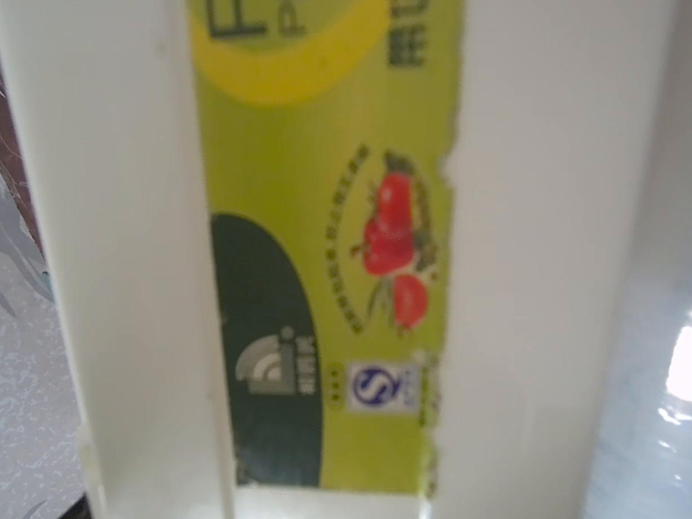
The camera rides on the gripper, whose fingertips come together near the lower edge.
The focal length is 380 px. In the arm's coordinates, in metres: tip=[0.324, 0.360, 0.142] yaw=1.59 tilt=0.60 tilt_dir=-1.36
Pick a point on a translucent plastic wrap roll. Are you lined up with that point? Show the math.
Translucent plastic wrap roll: pixel (678, 412)
Going straight down, the gripper lands at: (430, 318)
Offset right in the image: about 0.075 m
Offset up in the image: about 0.002 m
Image right, in the arm's axes = (cos(yaw), sin(yaw)) = (cos(1.59), sin(1.59)) = (-0.019, 1.000)
Image up, in the arm's axes = (-sin(yaw), cos(yaw)) = (-1.000, -0.019)
Move = offset right * image right + offset up * image up = 0.075 * (-0.019, 1.000) + 0.002 * (-1.000, -0.019) = (-0.003, 0.075) m
New position = tip + move = (0.324, 0.360) + (-0.003, 0.075) = (0.321, 0.435) m
Length of the move = sqrt((-0.003)^2 + 0.075^2) = 0.075 m
Lined up (within 0.02 m)? 0.075 >= 0.02, so no
